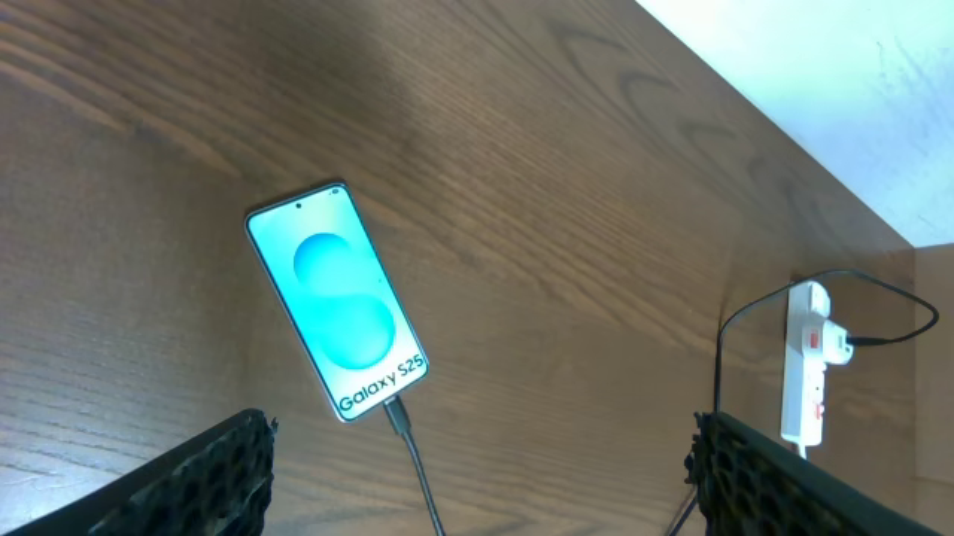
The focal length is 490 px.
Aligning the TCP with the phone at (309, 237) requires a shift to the left.
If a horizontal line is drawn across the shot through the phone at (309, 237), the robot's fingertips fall below it.
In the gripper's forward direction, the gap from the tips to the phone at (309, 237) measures 21.5 centimeters.
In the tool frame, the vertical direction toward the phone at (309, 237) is down.
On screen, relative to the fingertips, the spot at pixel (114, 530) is lower.
